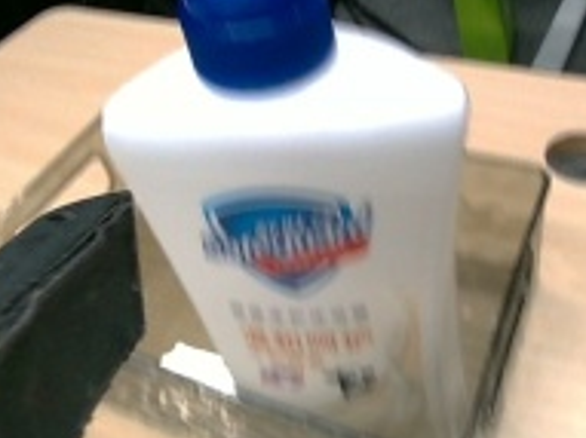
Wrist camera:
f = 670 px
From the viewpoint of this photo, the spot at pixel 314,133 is 15.7 centimetres away.
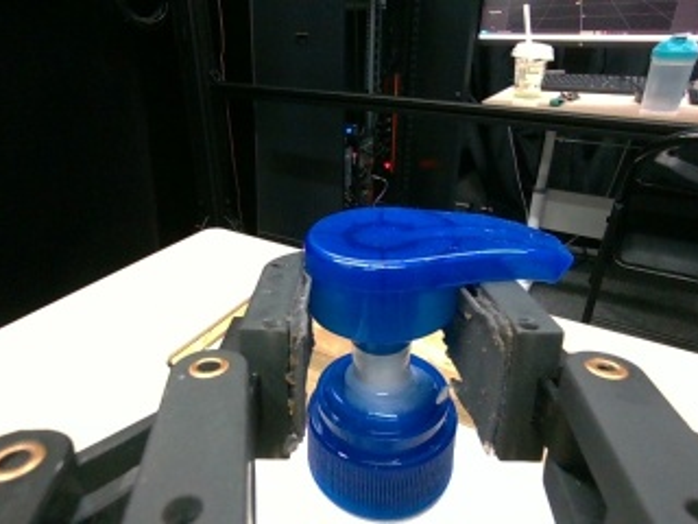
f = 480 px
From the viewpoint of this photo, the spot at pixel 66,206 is 131.4 centimetres away.
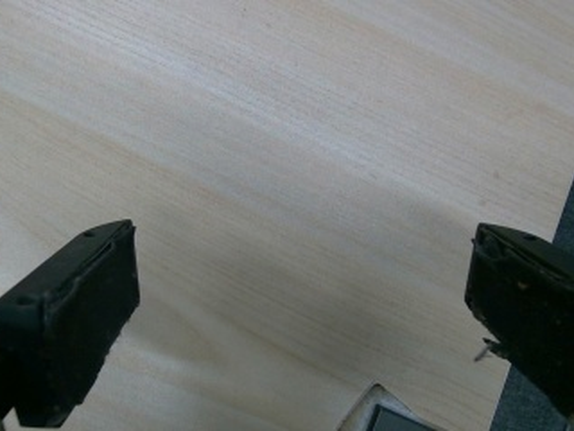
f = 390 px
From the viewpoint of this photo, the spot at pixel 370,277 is 13.0 centimetres away.
